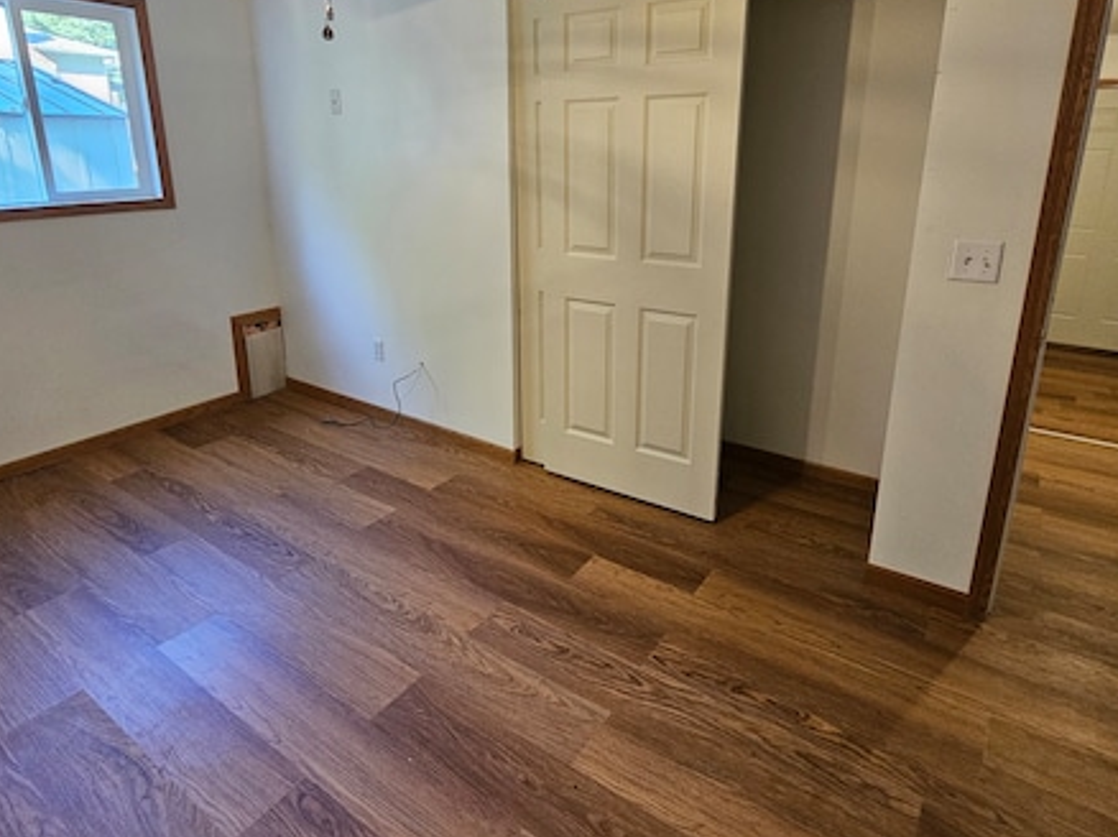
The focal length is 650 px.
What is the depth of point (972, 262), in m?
1.84
